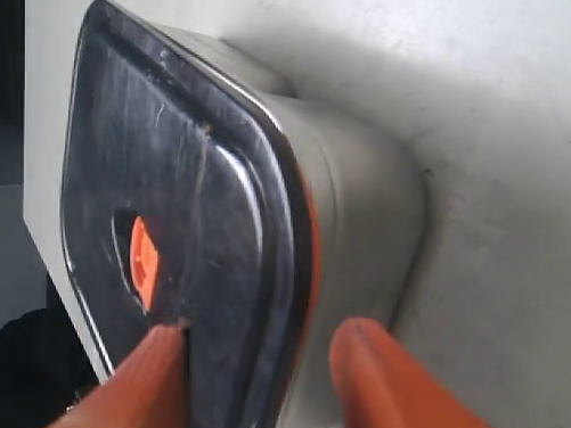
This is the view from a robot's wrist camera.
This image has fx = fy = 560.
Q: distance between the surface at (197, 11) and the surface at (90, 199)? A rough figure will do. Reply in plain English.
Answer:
Best guess: 135 millimetres.
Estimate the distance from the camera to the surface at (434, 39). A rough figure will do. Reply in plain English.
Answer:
189 millimetres or so.
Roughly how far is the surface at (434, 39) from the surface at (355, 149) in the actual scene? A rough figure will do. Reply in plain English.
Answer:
It's about 49 millimetres.
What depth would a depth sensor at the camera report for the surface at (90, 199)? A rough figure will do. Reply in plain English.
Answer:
It's 265 millimetres away.
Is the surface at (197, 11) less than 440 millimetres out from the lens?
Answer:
Yes
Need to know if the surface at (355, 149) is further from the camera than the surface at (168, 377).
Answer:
Yes
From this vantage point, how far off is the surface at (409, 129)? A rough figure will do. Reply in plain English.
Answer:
Depth: 199 millimetres.
